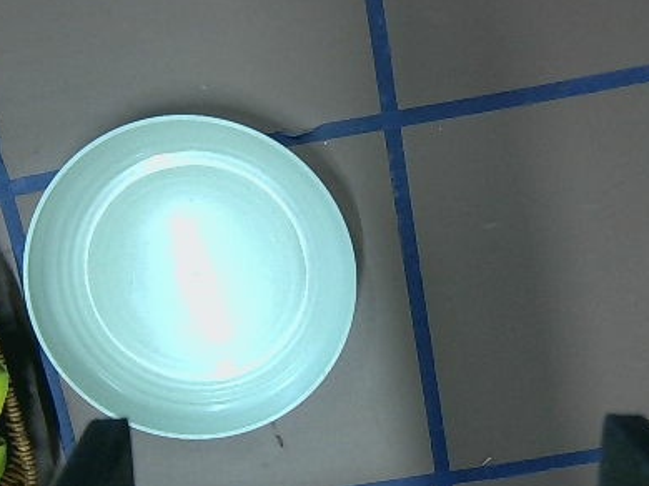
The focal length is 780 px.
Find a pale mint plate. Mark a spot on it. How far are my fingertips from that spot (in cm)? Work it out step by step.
Where the fingertips would meet: at (365, 430), depth ≈ 15.9 cm
Pale mint plate: at (190, 260), depth ≈ 47.3 cm
Ahead = object depth - fingertip depth = 47.3 - 15.9 = 31.4 cm
Right of the fingertips ≈ -8.3 cm
Down from the fingertips ≈ -2.7 cm
Total distance = √(ahead² + right² + down²) = √(31.4² + (-8.3)² + (-2.7)²) = 32.6 cm
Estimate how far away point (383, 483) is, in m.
0.511
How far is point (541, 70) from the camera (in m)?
0.450
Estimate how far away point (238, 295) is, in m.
0.476
